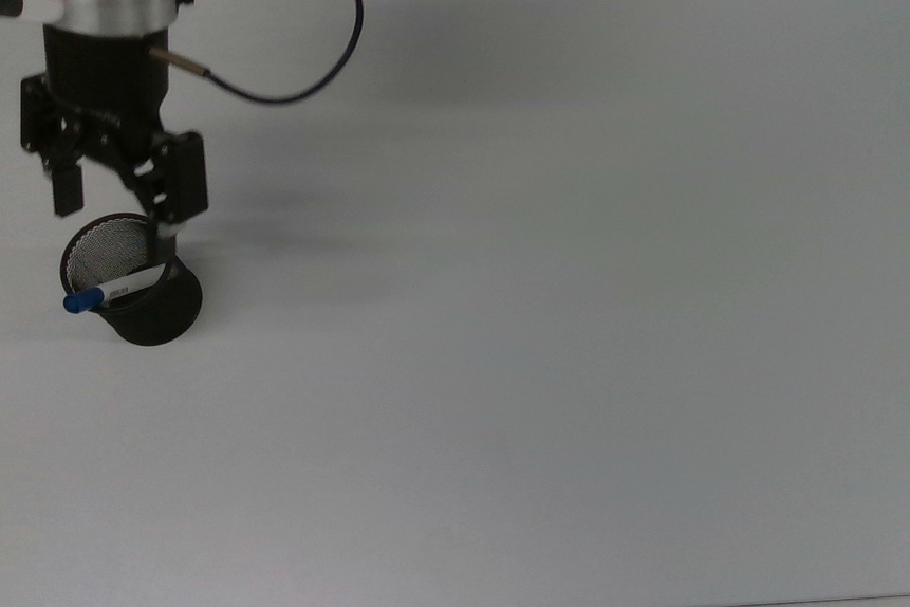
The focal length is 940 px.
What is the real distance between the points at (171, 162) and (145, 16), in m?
0.10
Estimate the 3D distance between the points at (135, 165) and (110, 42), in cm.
8.6
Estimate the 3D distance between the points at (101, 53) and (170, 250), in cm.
15.2
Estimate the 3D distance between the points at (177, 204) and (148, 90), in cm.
7.7
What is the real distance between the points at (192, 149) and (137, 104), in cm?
4.4
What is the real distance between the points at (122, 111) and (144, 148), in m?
0.03
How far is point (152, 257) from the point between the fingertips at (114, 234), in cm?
5.0
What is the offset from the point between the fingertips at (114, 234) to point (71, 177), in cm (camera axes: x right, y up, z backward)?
-3.2, 4.2, 0.1
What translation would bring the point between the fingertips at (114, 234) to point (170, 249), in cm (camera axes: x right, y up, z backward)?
5.0, -1.0, 2.1
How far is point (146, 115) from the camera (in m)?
0.63
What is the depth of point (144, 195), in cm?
64.6
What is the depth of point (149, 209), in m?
0.65
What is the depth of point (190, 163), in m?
0.64
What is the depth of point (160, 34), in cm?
62.7
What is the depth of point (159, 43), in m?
0.61
